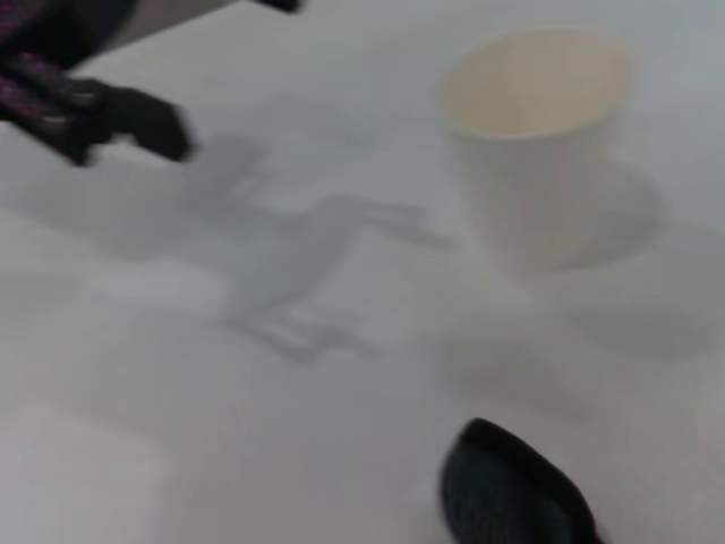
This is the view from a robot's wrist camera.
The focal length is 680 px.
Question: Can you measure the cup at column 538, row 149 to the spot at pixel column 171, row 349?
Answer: 18.5 centimetres

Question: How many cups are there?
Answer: There is one cup.

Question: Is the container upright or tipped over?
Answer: It is standing upright.

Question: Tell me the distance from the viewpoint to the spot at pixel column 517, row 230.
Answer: 29.0 centimetres

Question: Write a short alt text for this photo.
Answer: A blurry view of a white cup on a white surface, with dark gripper parts at the edges and a gripper-shaped shadow.

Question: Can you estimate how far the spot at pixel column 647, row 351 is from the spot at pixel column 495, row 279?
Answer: 7.0 centimetres

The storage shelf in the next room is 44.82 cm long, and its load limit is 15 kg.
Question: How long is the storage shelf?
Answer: 44.82 cm

